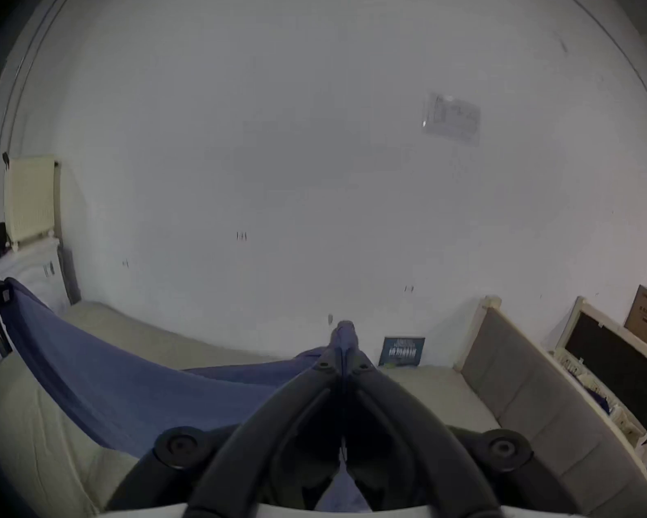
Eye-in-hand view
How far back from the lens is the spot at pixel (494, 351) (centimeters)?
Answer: The camera is 61.4 cm from the spot at pixel (494, 351).
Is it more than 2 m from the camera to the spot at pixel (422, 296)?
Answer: No
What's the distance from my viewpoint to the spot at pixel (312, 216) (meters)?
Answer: Looks like 0.728 m.
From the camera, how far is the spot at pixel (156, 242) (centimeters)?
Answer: The camera is 78.9 cm from the spot at pixel (156, 242).
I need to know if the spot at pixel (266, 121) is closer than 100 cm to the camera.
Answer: Yes
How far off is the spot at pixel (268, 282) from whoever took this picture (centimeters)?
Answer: Its depth is about 80.2 cm.
